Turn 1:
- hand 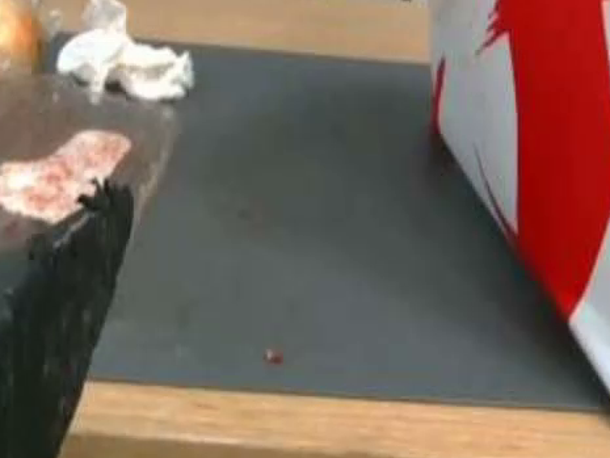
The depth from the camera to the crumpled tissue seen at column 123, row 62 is 52.4 centimeters.
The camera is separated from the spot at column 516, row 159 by 31.4 centimeters.
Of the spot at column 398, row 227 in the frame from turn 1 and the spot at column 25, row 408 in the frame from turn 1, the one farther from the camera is the spot at column 398, row 227 in the frame from turn 1.
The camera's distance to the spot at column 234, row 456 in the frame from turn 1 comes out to 26.5 centimeters.
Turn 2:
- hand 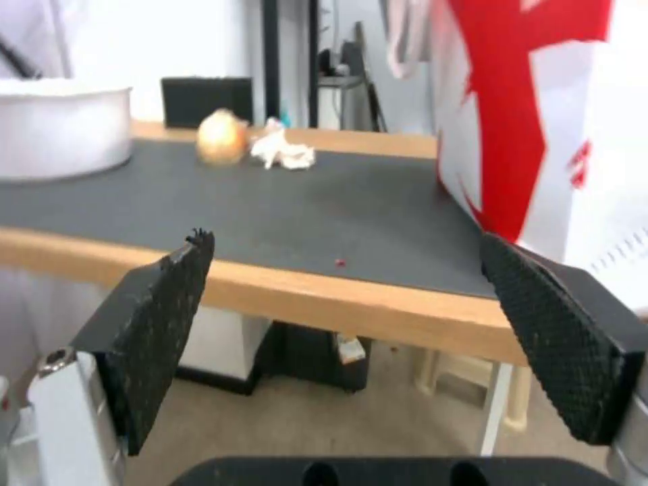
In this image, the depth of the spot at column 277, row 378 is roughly 126.0 centimeters.
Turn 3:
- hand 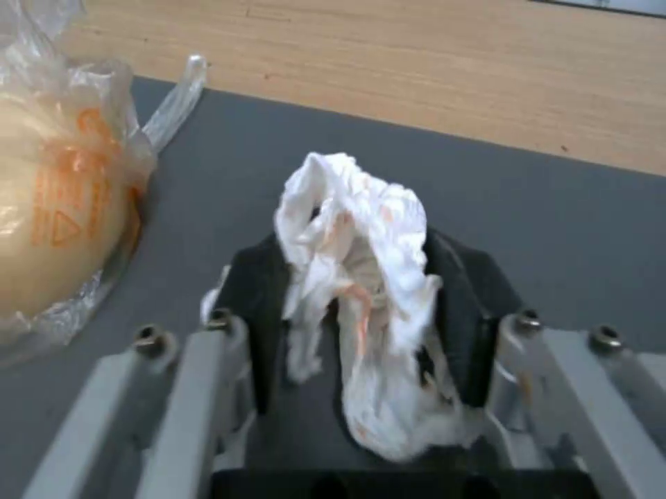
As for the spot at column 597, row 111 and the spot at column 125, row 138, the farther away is the spot at column 597, row 111.
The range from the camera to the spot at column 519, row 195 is 15.9 centimeters.
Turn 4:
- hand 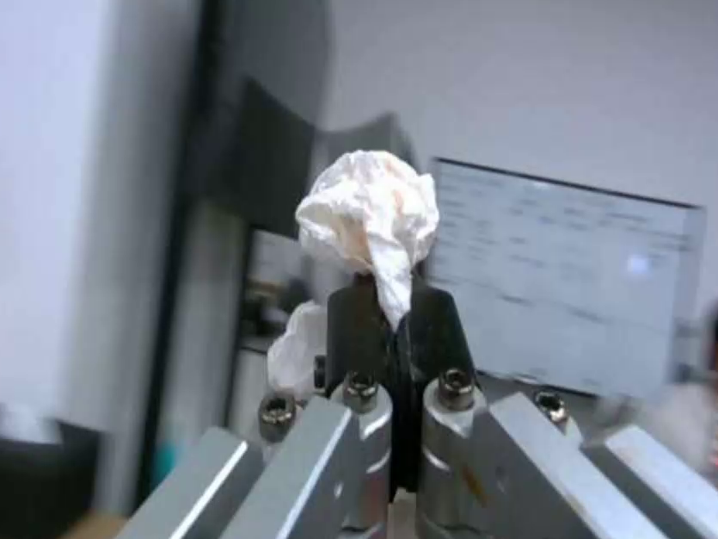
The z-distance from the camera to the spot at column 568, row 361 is 274.0 centimeters.
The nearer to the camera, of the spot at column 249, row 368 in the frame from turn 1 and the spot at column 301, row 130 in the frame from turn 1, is the spot at column 249, row 368 in the frame from turn 1.
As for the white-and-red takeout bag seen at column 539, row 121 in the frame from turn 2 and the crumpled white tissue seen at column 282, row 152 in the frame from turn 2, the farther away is the crumpled white tissue.
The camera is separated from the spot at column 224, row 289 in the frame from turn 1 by 33.5 centimeters.
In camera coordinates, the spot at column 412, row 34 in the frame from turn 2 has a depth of 30.2 centimeters.
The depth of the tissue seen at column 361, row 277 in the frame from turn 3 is 11.3 centimeters.
